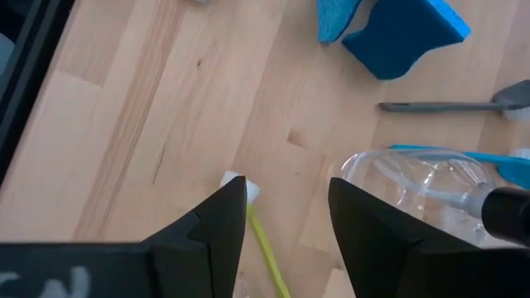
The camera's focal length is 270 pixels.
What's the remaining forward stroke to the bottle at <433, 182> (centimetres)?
Roughly 7.2cm
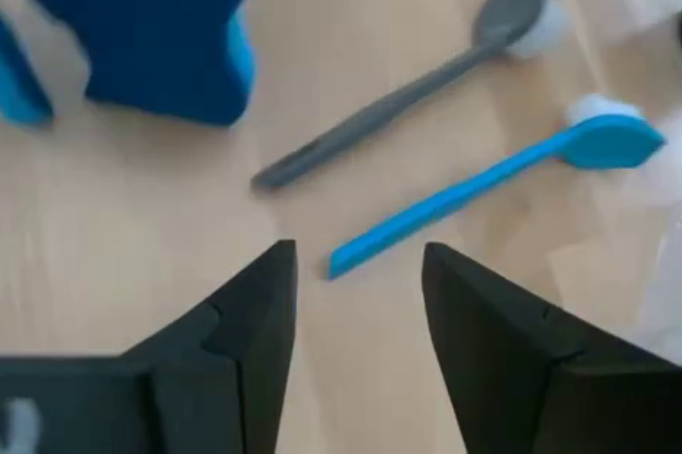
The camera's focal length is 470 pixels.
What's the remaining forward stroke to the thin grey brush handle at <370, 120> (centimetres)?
Roughly 13.8cm
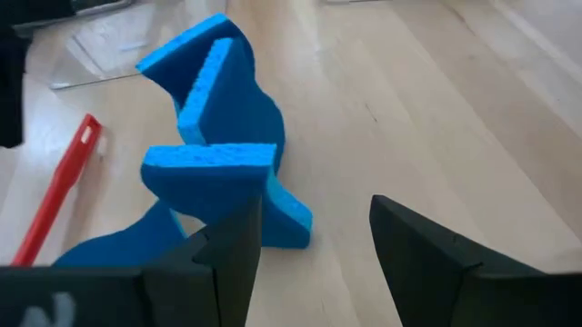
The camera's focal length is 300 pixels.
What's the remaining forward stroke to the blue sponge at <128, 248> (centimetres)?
Roughly 9.3cm
